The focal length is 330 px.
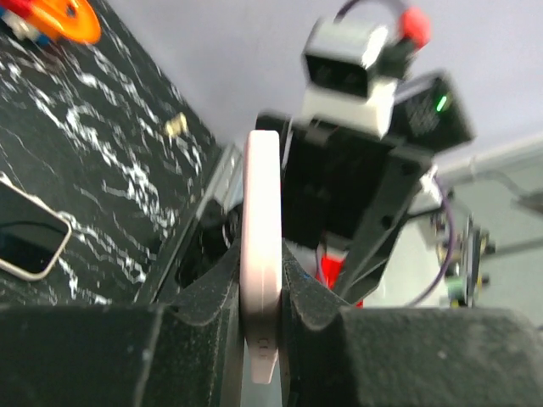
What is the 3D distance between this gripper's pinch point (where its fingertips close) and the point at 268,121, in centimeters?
10.1

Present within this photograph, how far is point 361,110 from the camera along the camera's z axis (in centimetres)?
21.5

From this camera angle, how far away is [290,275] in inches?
3.94

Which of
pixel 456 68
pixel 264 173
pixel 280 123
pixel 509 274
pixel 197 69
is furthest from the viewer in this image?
pixel 509 274

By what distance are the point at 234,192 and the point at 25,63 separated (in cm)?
42.3

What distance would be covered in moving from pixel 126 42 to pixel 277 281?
63.6 centimetres

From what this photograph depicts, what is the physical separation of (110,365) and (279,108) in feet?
2.32

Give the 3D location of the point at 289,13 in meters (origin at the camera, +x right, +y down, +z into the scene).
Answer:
(0.042, -0.330, 0.566)

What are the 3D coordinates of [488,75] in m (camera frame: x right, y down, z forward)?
(0.403, -0.235, 0.592)

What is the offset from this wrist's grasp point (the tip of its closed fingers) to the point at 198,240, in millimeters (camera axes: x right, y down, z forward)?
(-112, 40, 417)

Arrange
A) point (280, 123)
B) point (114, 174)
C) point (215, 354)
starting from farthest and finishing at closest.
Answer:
point (114, 174), point (280, 123), point (215, 354)

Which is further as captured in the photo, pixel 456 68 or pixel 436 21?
pixel 456 68

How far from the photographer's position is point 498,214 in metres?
2.78

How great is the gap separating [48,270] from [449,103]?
0.40 metres

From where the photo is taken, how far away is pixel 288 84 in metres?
0.66

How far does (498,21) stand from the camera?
527mm

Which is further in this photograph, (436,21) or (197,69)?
(197,69)

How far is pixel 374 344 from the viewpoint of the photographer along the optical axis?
0.103 feet

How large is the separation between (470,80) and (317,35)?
0.56 meters

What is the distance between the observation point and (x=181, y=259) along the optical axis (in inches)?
20.86

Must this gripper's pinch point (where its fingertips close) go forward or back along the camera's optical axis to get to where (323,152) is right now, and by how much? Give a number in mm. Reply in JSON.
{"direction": "forward", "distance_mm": 74}

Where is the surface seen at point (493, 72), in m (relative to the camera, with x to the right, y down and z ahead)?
(0.408, -0.239, 0.586)

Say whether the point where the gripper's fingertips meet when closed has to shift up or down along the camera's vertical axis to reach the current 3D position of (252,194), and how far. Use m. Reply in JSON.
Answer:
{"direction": "up", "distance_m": 0.022}

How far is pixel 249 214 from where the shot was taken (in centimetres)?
10.6

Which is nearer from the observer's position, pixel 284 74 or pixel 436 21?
pixel 436 21

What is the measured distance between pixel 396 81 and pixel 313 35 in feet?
0.19

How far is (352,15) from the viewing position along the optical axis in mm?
553
